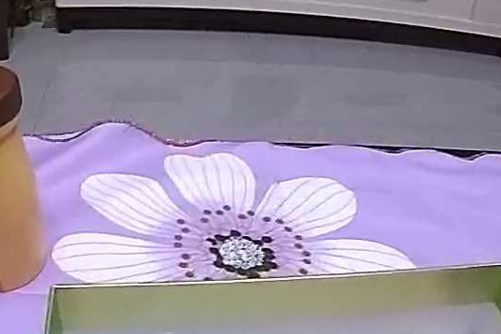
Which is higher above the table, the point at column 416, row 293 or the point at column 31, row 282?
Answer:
point at column 416, row 293
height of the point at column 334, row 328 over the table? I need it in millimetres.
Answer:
29
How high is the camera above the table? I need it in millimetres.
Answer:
280
